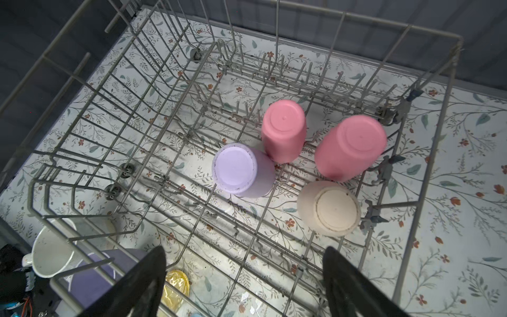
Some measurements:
If this photo were printed as a transparency, would the dish rack near (143, 188) appear on the left or right when viewed face-up?
[1] left
[2] right
[1] left
Suppose the frame gets spun around a half turn. Would the lilac cup near (243, 167) then be to the right or left of the beige cup near (328, 205)?
[1] left
[2] right
[2] right
If the arm must approach the lilac cup near (243, 167) from the side without crossing over the beige cup near (328, 205) in the image, should it come from the right or left?
[1] left
[2] right
[1] left
